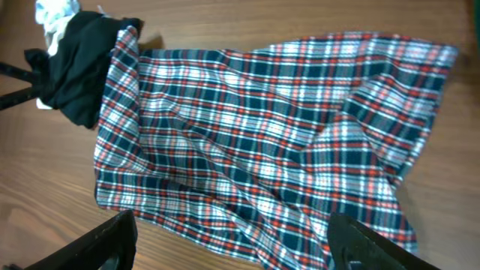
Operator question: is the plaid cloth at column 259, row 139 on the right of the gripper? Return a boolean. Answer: True
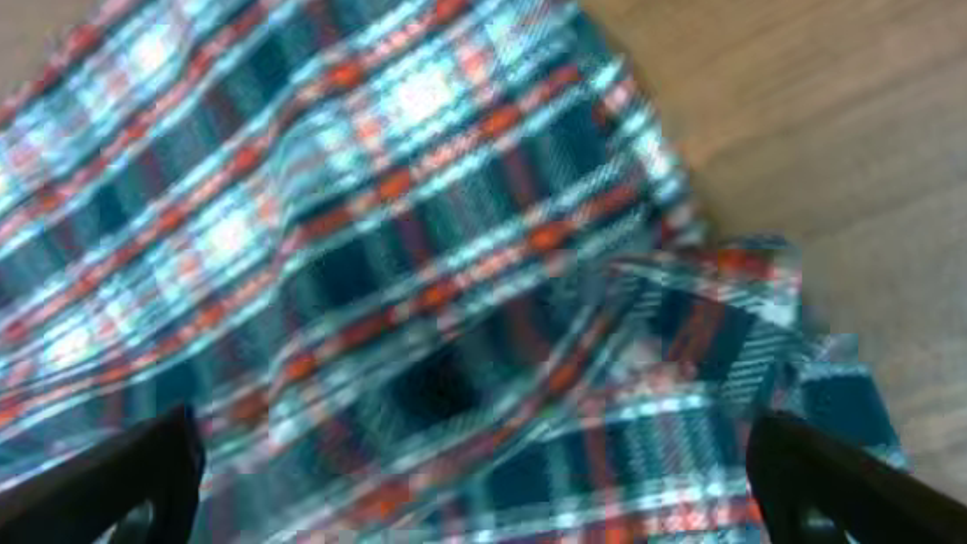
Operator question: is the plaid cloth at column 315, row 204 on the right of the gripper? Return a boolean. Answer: False
